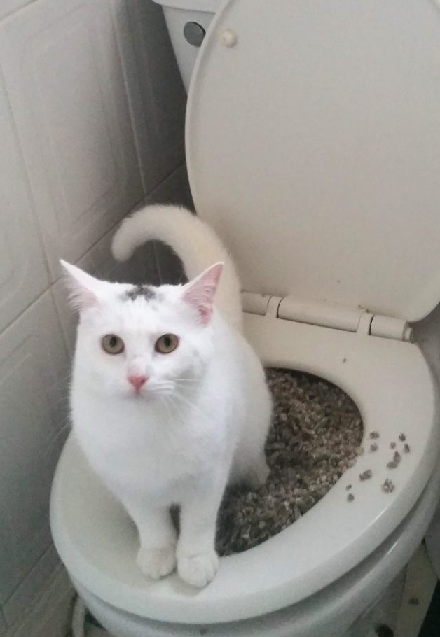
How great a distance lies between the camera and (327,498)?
0.70 m

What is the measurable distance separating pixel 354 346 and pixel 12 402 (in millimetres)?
419

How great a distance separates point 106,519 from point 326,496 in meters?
0.22

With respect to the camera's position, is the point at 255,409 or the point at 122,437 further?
the point at 255,409

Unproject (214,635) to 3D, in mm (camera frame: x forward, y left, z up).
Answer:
(622, 5, -280)

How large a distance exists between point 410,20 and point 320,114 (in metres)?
0.13

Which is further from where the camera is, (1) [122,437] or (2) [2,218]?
(2) [2,218]

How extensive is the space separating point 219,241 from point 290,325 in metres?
0.14

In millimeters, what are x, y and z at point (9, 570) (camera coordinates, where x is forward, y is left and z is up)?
(927, 277, -332)

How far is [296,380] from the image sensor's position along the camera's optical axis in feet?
3.03

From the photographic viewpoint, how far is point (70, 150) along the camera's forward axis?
874 mm

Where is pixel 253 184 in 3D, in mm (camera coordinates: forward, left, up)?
(881, -42, 165)

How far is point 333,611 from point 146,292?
0.33 metres

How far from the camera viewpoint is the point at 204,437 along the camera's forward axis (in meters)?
0.62

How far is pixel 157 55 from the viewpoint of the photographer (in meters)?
1.00

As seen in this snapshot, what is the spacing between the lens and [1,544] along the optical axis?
90 cm

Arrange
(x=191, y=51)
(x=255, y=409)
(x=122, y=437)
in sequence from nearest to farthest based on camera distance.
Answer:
1. (x=122, y=437)
2. (x=255, y=409)
3. (x=191, y=51)

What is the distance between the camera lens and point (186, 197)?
1190 mm

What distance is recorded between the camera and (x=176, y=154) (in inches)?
44.5

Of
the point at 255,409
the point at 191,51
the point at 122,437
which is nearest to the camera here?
the point at 122,437

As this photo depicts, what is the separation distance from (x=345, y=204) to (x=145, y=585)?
1.57 feet

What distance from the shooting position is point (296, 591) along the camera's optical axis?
610 mm
